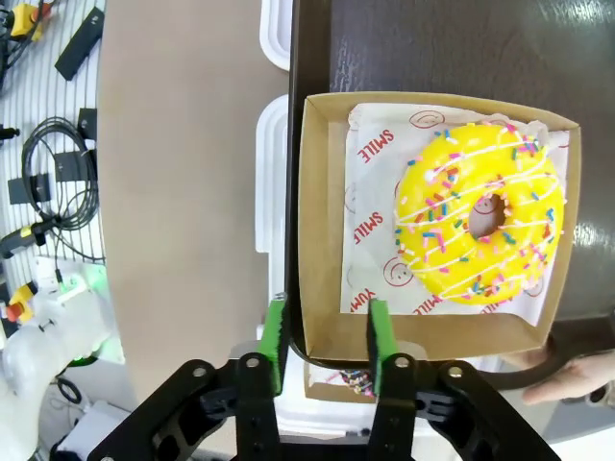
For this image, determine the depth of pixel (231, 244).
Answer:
Depth: 42.9 centimeters.
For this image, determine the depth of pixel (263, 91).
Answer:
Depth: 37.6 centimeters.
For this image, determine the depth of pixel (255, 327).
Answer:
Depth: 45.6 centimeters.
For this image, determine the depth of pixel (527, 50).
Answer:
Depth: 20.1 centimeters.
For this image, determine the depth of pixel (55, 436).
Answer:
Depth: 202.9 centimeters.
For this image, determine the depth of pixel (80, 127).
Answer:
Depth: 53.9 centimeters.
